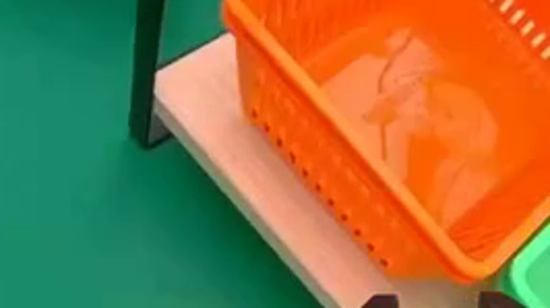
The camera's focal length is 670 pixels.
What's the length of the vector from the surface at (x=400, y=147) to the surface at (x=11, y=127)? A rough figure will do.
Approx. 15 cm
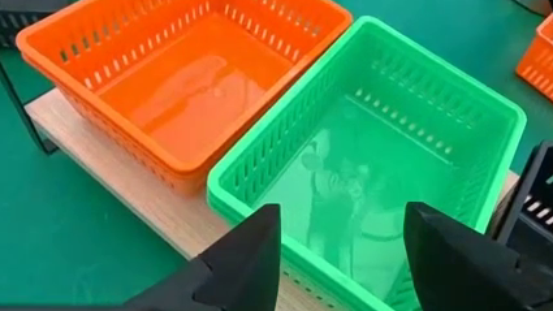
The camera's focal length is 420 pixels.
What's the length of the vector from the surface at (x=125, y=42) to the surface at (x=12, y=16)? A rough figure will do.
Approx. 10 cm
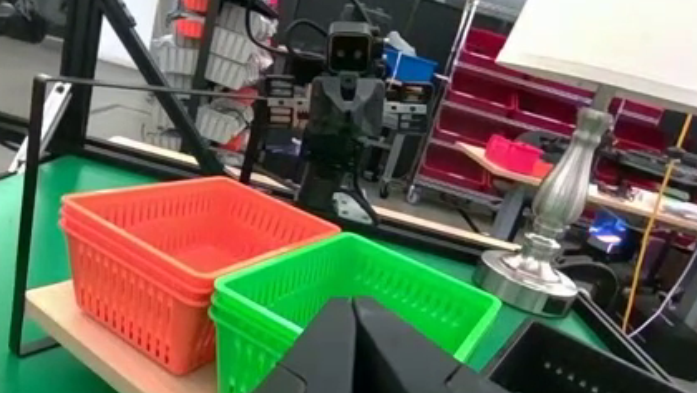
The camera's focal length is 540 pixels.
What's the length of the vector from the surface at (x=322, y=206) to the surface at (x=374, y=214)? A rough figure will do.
Approx. 8 cm
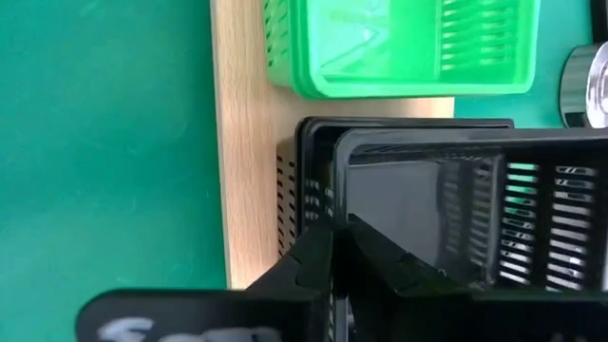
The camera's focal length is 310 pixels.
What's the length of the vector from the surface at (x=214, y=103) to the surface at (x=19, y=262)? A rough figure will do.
Approx. 14 cm
